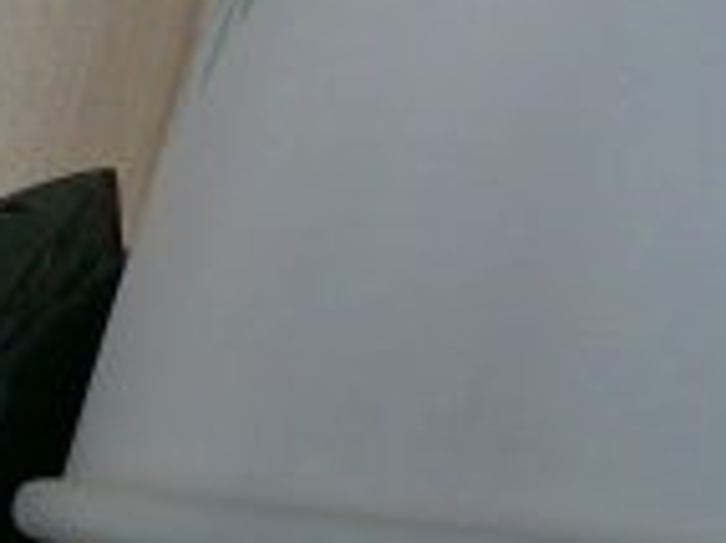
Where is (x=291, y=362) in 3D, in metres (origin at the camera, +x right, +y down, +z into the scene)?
(-0.003, 0.004, 0.054)

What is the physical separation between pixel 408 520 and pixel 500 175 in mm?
16

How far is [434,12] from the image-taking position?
5.5cm

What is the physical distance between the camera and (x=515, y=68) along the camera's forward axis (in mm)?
52

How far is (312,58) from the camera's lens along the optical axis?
5.8 cm

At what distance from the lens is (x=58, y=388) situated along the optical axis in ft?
0.264

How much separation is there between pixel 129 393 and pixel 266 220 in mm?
13

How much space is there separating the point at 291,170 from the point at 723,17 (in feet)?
0.074

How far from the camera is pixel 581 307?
0.162 ft

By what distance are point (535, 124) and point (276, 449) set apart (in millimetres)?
20

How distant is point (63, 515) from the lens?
2.29 inches

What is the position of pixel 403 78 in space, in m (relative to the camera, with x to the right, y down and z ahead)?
(0.002, -0.010, 0.054)

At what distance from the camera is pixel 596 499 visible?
4.7cm

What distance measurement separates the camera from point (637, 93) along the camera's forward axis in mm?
51

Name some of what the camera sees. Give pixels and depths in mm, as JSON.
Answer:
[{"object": "cup", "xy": [591, 185], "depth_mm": 50}]
